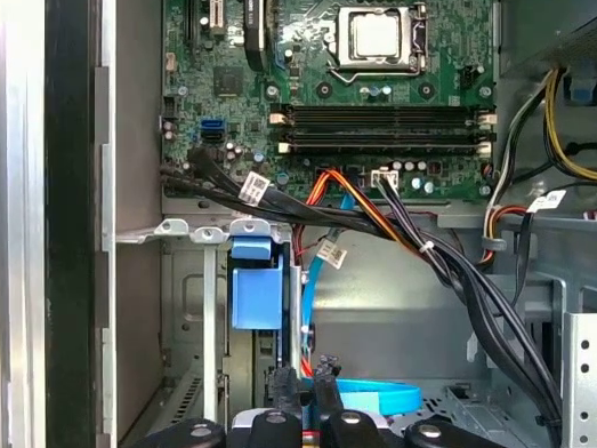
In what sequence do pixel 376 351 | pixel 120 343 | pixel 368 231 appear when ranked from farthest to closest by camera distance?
pixel 376 351 → pixel 368 231 → pixel 120 343

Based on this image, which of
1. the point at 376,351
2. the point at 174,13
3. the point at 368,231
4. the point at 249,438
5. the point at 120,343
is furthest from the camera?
the point at 376,351

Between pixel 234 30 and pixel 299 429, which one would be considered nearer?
pixel 299 429

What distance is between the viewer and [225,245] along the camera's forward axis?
21.0cm

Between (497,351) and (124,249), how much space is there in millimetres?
213

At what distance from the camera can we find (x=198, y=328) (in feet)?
1.154

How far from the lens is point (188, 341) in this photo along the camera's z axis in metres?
0.351

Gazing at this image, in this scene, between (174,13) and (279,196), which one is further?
(174,13)

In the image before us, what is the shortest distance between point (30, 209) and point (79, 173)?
214mm

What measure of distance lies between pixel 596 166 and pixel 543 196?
0.358 feet

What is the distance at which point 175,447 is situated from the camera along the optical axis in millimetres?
98

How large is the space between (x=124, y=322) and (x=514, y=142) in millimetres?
296

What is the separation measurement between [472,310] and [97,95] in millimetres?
217

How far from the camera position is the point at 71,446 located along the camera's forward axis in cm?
18.0

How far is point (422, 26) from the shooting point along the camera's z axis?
33.2 centimetres

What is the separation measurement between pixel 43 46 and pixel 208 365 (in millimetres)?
150

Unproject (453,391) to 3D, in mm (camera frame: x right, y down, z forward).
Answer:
(118, 127, 352)

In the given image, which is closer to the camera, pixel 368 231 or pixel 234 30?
pixel 368 231

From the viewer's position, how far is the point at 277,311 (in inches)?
7.79

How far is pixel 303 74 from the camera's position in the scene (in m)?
0.332

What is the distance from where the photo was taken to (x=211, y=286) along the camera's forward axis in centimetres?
19.9

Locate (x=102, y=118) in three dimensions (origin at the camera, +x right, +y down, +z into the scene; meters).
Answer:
(-0.081, -0.043, 0.180)

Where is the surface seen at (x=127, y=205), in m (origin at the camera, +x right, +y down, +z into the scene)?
(-0.097, -0.011, 0.251)
